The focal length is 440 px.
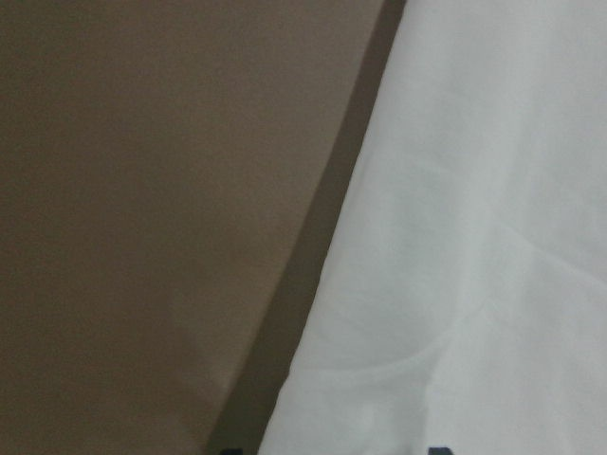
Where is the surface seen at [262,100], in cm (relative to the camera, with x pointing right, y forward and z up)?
(-1.4, 14.8, 4.4)

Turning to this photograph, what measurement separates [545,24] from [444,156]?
0.07 m

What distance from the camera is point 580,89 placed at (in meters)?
0.18

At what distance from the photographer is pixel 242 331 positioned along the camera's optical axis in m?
0.15

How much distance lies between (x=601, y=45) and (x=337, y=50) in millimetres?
116

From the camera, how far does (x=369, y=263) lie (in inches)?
6.35

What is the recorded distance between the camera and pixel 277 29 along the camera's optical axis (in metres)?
0.15

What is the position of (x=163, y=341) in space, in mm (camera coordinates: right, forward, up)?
(-46, 145, -37)

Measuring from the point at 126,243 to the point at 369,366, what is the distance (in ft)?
0.31

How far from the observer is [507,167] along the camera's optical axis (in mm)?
174

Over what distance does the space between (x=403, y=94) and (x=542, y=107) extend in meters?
0.06

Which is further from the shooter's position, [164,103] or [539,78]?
[539,78]

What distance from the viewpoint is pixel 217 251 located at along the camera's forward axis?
0.15 metres

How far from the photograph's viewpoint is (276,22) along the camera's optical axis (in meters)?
0.15

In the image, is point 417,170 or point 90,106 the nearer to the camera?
point 90,106

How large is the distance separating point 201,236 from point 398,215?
7.1 centimetres

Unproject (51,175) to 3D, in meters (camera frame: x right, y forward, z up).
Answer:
(-0.077, 0.134, 0.017)

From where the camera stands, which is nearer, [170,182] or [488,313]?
[170,182]

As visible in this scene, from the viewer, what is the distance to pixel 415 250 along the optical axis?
166 millimetres

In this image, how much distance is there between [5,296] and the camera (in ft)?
0.43

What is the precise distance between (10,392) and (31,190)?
6.3 centimetres
